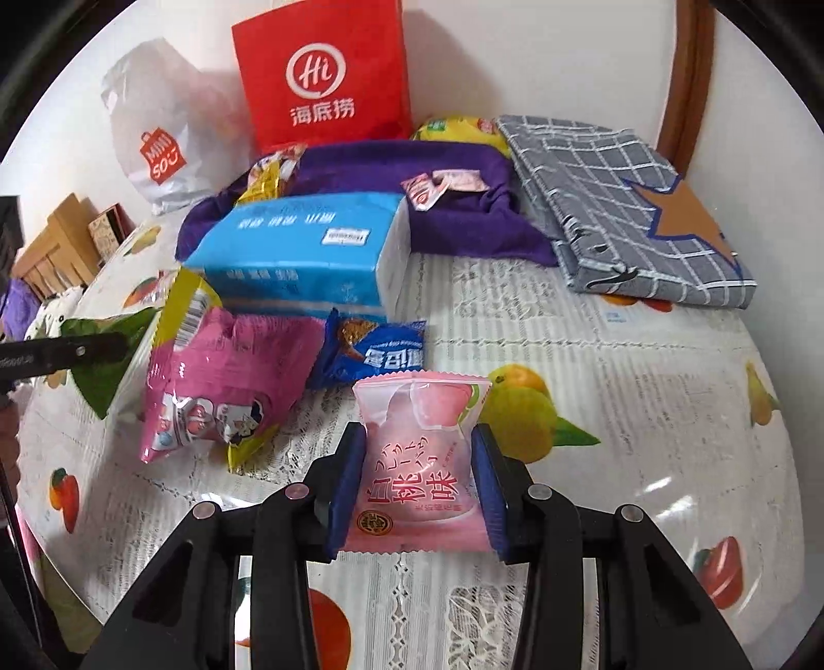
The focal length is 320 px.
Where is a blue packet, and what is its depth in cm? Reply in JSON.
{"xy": [359, 347], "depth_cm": 17.8}
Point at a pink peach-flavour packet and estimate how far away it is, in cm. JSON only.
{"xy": [416, 503], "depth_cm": 9.1}
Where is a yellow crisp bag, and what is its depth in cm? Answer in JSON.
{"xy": [453, 129], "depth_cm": 35.8}
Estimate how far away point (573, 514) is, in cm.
6.5
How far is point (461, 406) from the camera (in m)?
0.109
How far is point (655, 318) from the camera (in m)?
0.202
